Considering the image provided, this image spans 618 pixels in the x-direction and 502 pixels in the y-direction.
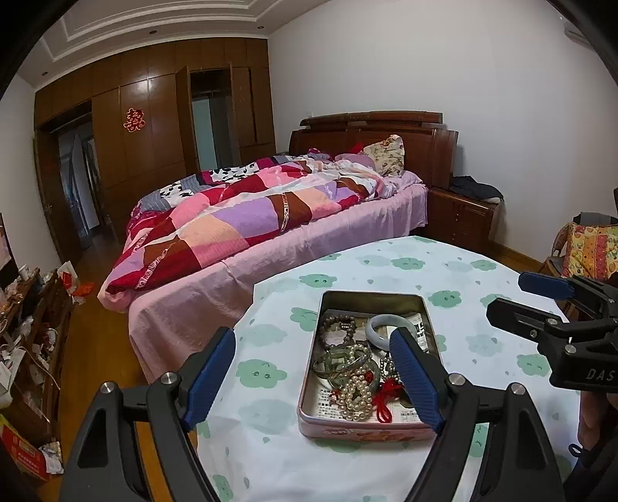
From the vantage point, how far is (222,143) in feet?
10.332

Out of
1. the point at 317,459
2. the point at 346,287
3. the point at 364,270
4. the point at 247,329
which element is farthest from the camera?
the point at 364,270

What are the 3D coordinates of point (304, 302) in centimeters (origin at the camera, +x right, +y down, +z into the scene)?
(-1.2, 5.9, 38.0)

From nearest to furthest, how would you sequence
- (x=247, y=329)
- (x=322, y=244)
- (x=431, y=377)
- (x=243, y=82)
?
(x=431, y=377) → (x=247, y=329) → (x=322, y=244) → (x=243, y=82)

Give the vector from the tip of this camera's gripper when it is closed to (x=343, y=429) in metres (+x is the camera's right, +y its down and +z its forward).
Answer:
(0.029, 0.108, 0.042)

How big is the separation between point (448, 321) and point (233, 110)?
342.8 centimetres

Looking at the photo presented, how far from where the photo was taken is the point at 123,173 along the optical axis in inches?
82.00

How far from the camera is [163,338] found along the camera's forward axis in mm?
680

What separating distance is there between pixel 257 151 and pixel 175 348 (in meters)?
3.168

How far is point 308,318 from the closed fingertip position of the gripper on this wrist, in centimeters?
22.3

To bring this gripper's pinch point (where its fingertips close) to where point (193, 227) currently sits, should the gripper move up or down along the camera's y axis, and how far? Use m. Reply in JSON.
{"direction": "up", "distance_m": 0.187}

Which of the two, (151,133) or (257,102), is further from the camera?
(257,102)

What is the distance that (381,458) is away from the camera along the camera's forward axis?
6.56 inches

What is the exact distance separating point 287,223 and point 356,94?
193.8 cm

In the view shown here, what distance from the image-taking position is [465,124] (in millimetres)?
1331

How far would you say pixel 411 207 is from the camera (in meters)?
1.447

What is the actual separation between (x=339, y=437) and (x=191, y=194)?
1626mm

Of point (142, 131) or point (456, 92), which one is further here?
point (142, 131)

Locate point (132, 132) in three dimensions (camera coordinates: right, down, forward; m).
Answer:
(-2.192, -1.637, 1.938)

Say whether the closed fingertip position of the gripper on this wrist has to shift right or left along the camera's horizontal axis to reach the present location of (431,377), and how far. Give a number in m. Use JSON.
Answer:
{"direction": "right", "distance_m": 0.046}

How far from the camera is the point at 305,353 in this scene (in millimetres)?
292

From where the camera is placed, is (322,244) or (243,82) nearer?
(322,244)

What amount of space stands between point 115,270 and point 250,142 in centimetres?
297.2

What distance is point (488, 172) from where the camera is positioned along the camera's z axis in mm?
1365

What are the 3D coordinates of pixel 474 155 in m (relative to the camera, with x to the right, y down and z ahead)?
(1.283, -0.875, 1.402)

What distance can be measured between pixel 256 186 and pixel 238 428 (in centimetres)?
116.8

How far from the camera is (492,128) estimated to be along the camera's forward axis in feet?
3.839
